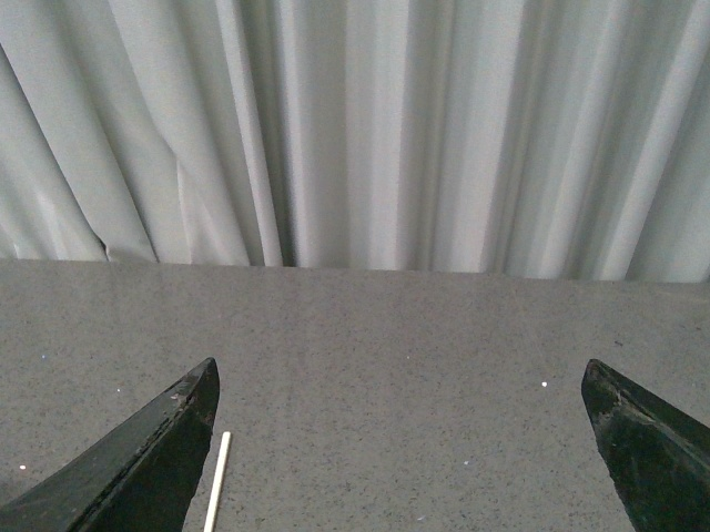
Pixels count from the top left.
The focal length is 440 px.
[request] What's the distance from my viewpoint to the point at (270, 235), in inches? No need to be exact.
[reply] 27 in.
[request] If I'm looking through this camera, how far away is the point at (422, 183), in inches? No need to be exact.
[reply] Close to 26 in.
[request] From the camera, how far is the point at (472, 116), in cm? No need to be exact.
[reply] 59 cm.
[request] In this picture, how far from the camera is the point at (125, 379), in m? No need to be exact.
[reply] Approximately 0.49 m.
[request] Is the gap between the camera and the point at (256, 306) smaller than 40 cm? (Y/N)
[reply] N
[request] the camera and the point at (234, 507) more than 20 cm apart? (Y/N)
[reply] Y
